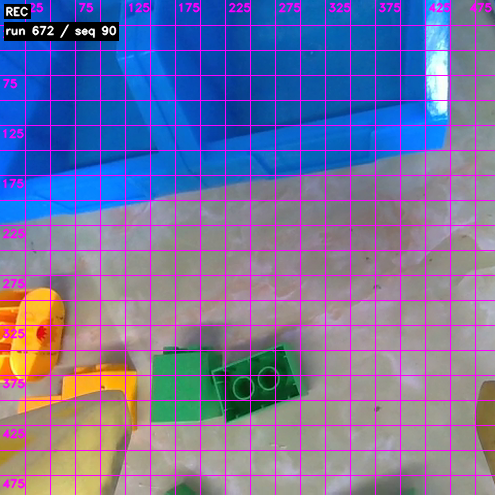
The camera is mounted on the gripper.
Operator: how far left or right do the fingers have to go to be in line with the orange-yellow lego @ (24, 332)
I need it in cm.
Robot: Left 17.9 cm.
